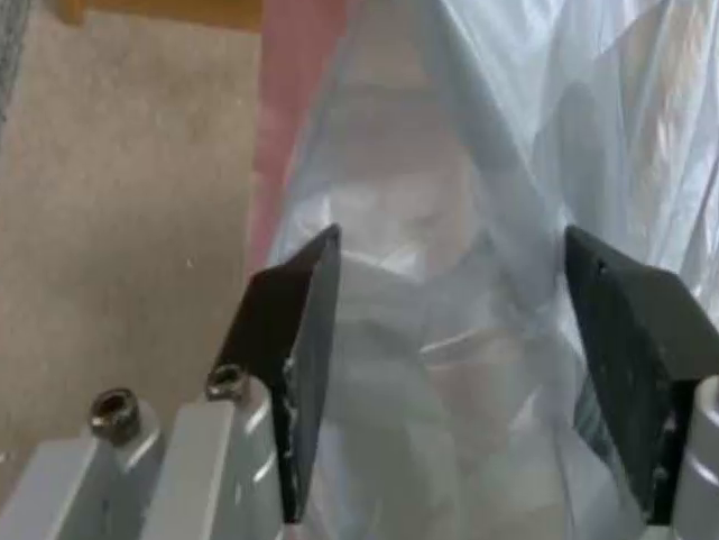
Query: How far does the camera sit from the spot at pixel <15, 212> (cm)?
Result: 40.1 cm.
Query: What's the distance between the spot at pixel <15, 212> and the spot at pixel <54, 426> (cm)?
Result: 12.1 cm.
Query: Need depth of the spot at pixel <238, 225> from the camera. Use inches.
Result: 16.8 in.
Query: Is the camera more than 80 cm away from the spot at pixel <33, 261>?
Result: Nope.
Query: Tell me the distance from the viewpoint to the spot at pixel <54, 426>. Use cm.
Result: 36.1 cm.
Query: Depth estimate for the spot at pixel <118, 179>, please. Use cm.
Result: 42.1 cm.
